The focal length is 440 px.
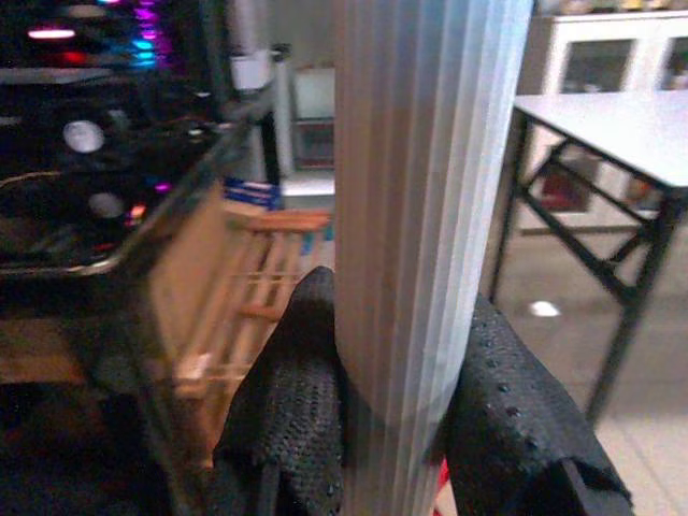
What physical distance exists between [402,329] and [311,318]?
21mm

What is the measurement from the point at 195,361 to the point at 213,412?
0.290 ft

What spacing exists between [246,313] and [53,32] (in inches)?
31.59

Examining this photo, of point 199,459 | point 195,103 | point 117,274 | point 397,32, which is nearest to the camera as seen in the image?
point 397,32

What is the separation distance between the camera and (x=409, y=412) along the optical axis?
0.067m

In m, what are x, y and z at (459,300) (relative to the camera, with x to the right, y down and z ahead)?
(0.016, 0.006, 0.061)

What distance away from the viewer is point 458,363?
6.7 centimetres

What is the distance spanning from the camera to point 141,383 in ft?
1.860

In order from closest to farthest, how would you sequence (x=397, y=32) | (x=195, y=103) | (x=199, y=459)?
(x=397, y=32), (x=199, y=459), (x=195, y=103)

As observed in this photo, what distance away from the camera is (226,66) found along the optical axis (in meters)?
1.062

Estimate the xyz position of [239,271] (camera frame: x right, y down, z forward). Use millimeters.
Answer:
(-223, 34, 918)

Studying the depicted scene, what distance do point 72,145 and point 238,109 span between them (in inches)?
19.80

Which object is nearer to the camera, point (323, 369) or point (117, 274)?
point (323, 369)

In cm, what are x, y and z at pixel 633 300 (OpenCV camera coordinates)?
(49.1, 7.7, 73.5)

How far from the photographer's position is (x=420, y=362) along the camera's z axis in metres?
0.062

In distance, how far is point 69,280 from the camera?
475mm

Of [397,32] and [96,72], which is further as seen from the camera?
[96,72]

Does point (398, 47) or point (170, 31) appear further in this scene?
point (170, 31)

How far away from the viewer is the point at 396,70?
66mm

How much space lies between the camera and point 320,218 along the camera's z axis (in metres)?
1.046

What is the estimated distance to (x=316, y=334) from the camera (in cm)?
7.2

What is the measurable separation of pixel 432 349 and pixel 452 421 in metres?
0.018

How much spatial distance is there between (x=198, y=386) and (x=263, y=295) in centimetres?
23.5
